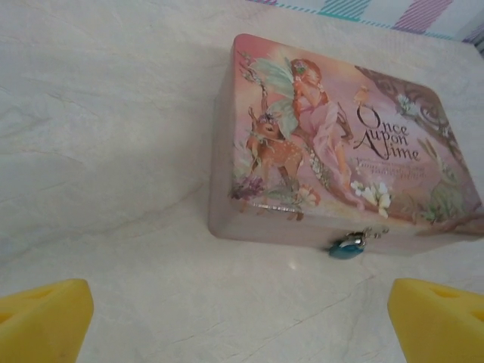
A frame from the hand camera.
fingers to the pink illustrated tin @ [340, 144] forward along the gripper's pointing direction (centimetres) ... 17
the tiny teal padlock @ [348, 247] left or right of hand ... right
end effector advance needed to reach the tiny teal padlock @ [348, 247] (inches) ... 5
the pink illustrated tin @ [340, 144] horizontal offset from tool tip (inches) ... right: 3
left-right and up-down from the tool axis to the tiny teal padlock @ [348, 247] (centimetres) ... right: 10; down: 9
